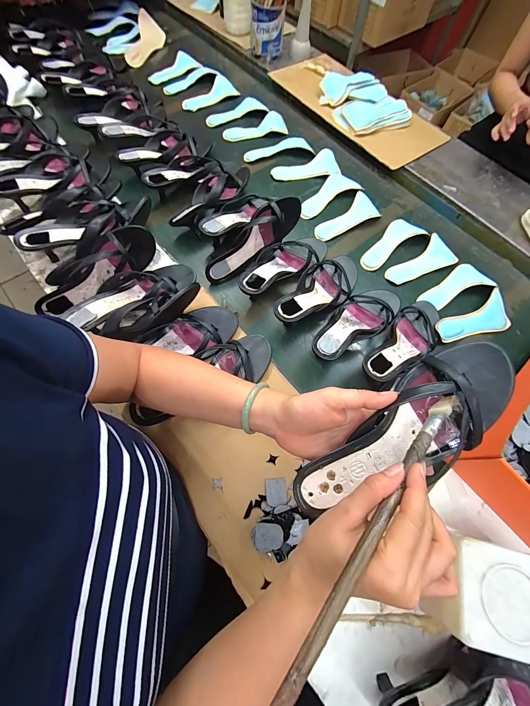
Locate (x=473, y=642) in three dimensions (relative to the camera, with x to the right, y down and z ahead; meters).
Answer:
(0.209, 0.291, 0.282)

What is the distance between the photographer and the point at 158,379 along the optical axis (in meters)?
0.339

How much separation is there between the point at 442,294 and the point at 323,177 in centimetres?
42.0

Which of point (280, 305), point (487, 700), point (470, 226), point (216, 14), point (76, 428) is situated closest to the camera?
point (76, 428)

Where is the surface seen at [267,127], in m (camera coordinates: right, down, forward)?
(0.007, -0.635, 0.790)

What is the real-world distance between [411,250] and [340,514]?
62.1 centimetres

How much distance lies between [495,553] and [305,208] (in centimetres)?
69.8

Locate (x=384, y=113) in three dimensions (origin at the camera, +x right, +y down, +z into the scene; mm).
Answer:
(337, -677, 792)

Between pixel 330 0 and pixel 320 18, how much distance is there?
0.090 metres

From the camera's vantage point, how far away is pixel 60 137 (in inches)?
27.27

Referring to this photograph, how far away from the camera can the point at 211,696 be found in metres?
0.231

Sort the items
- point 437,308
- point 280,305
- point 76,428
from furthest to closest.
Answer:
point 437,308 → point 280,305 → point 76,428

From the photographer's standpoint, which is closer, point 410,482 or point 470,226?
point 410,482

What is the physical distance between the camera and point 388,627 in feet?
1.186

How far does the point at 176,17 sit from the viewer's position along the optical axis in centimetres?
103.9

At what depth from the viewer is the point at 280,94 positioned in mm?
879

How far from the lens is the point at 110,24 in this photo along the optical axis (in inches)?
39.48

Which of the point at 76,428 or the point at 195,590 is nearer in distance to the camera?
the point at 76,428

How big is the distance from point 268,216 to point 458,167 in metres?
0.598

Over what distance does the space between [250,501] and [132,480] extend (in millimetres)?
244

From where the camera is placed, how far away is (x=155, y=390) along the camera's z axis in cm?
34.4

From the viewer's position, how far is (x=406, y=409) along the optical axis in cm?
29.7

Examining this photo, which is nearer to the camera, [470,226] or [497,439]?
[497,439]
